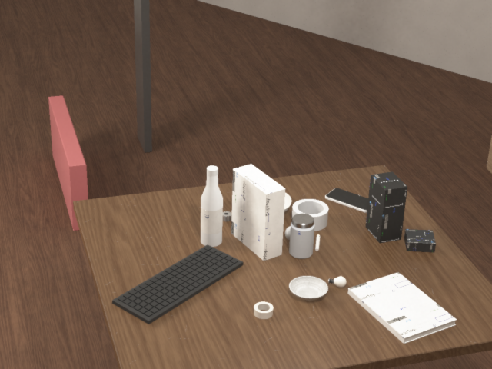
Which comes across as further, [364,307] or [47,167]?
[47,167]

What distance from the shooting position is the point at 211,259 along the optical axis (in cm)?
265.3

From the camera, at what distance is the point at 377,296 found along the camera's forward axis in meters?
2.524

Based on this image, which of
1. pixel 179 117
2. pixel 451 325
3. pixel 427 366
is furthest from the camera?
pixel 179 117

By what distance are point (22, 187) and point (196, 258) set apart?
1951 millimetres

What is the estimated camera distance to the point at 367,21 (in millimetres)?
5996

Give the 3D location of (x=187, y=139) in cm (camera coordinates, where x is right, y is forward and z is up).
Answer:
(-28.7, 487.3, 22.2)

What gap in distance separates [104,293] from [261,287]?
405 millimetres

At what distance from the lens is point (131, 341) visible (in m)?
2.359

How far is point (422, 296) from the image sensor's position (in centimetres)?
253.0

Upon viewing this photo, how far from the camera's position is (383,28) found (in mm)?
5941

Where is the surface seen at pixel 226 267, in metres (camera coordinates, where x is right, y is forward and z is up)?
(-0.052, 2.619, -0.222)

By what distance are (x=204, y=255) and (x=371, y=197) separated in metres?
0.508

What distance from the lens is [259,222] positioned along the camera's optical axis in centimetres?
265.3

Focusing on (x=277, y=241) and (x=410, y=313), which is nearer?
(x=410, y=313)

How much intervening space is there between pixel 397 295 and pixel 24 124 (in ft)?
9.613

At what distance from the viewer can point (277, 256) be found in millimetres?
2707
